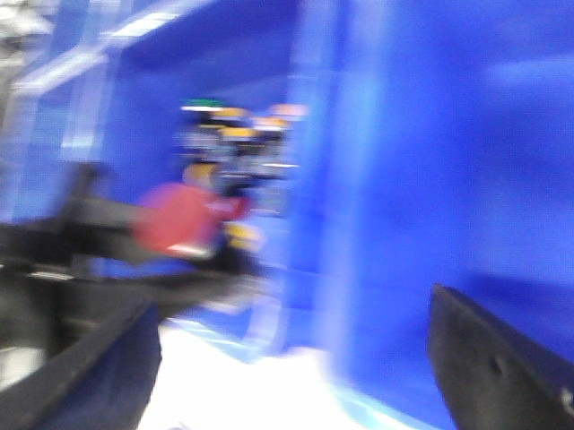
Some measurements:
How far back from the lens is the point at <209, 224>?
(A) 0.21 m
(B) 0.02 m
(C) 0.10 m
(D) 0.05 m
(A) 0.21 m
Is the point at <379, 150> set back farther from the camera than the point at <180, 113>?
(A) No
(B) Yes
(A) No
How far apart, point to point, are the point at <379, 150> and the point at <180, 113>?
(A) 1.03 m
(B) 0.22 m
(C) 0.48 m
(D) 0.10 m
(C) 0.48 m
